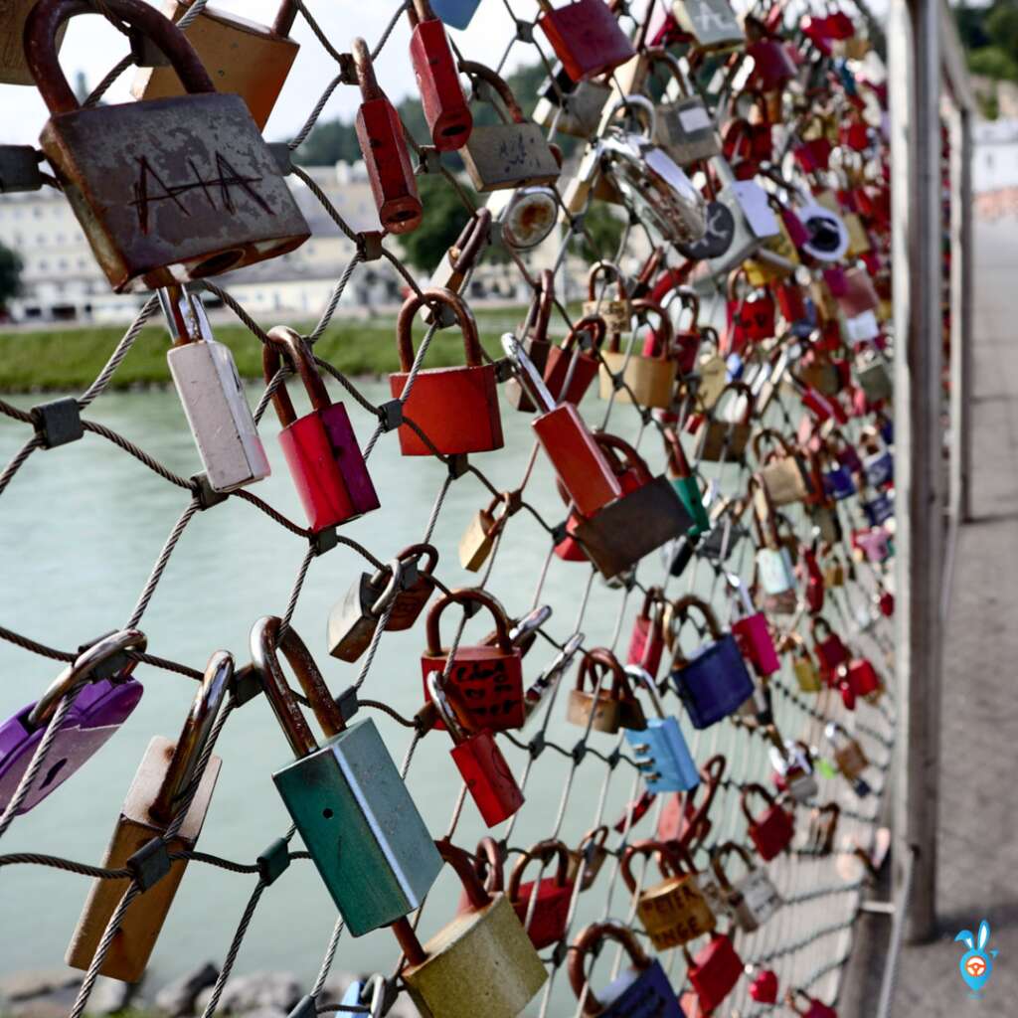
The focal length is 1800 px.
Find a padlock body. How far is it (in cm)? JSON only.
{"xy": [172, 187], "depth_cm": 36.9}
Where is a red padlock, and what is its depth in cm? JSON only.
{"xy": [319, 439], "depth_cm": 44.0}
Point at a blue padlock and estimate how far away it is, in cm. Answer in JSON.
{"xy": [708, 668], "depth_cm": 69.8}
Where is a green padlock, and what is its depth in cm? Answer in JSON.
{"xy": [346, 793], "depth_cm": 41.1}
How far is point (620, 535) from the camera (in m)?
0.580
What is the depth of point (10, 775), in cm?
37.9
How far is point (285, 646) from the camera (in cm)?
43.0
